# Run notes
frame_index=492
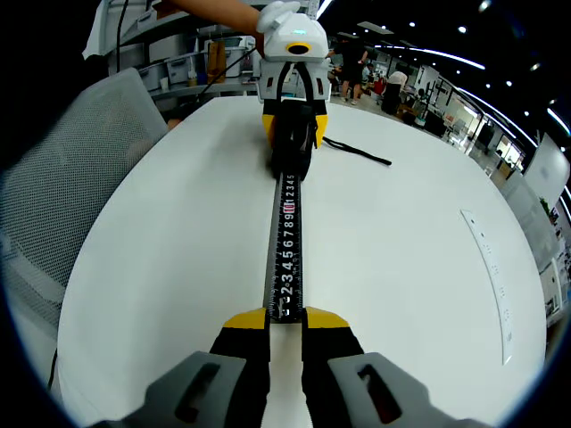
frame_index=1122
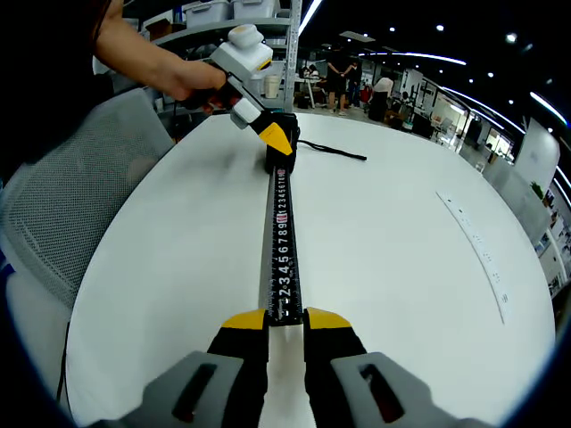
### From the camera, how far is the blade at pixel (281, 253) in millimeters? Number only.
155

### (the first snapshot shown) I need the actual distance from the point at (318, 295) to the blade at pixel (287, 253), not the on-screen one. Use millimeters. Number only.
43

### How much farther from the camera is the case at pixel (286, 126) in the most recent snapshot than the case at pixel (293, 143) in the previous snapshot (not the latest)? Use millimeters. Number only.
55

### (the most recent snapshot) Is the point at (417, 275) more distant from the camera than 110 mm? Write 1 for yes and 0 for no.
1

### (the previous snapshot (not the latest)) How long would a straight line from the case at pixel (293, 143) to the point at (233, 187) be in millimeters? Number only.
86

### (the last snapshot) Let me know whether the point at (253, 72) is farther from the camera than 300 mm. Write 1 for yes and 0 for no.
0

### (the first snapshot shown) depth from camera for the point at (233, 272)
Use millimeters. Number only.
148

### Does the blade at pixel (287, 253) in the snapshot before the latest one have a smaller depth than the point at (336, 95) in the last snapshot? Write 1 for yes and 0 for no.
1

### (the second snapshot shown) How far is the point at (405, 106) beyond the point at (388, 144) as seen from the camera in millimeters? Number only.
2968

